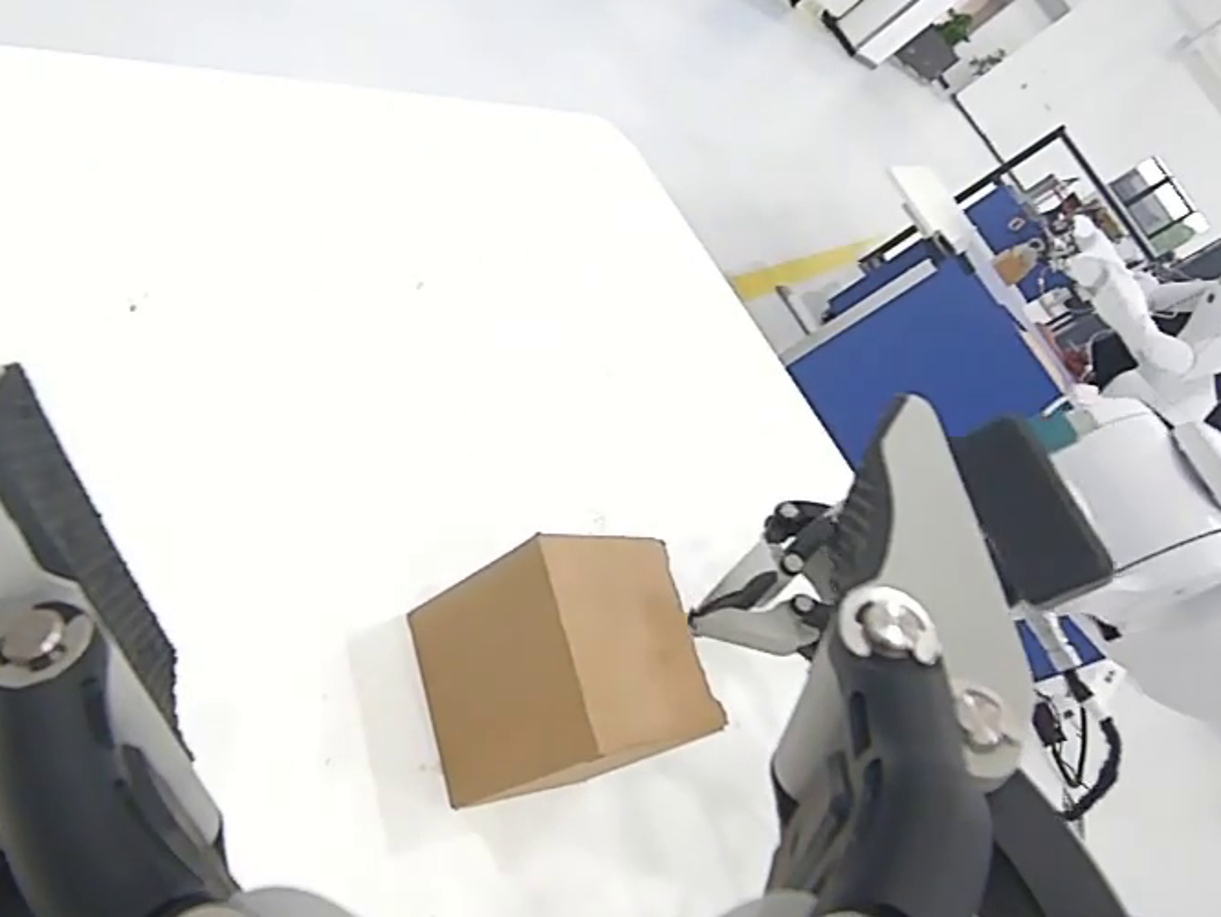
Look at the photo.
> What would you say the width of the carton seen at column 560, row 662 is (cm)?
Roughly 10.9 cm
